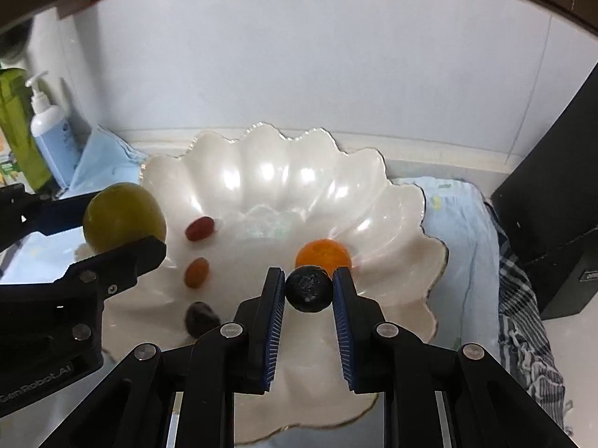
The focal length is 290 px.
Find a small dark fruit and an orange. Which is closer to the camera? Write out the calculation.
Small dark fruit: pixel (308, 290), depth ~ 11.2 cm
Orange: pixel (323, 253), depth ~ 21.3 cm
Depths: 11.2 < 21.3
Closer to the camera: small dark fruit
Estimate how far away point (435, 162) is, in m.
0.301
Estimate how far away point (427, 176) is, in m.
0.297
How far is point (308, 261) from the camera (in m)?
0.213
